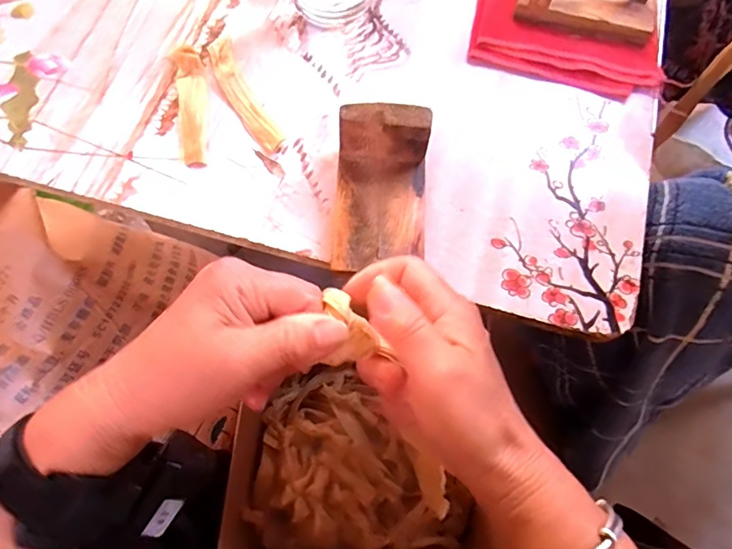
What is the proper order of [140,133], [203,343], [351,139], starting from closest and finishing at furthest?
[203,343], [351,139], [140,133]

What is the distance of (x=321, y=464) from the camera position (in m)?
0.620

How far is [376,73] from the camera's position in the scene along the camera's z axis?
0.411m

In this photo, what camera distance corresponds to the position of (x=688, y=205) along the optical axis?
0.385 metres

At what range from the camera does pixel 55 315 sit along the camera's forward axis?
50.4 centimetres

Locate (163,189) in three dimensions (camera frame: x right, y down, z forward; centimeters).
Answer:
(-15.0, -6.3, 36.7)

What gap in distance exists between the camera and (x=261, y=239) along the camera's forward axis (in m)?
0.355

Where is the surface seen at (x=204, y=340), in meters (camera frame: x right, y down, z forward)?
(-0.071, 0.029, 0.218)

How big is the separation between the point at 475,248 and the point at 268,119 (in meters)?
0.190

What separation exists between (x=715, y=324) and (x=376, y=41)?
0.369 metres

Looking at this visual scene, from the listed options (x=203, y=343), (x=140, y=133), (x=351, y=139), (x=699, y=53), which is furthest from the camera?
(x=699, y=53)

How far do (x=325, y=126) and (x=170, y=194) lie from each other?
12.8cm

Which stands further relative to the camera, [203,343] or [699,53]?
[699,53]

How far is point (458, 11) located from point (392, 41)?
0.068 m

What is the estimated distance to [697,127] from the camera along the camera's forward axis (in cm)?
94.2

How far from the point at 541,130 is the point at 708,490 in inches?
24.15

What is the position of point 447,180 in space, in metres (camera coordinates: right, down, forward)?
(0.061, -0.070, 0.371)

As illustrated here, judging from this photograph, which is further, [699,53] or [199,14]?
[699,53]

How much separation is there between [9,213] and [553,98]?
1.778 feet

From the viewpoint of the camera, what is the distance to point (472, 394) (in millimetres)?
218

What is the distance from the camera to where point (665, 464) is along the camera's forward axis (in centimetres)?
71.4

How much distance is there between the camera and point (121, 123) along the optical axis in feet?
1.264
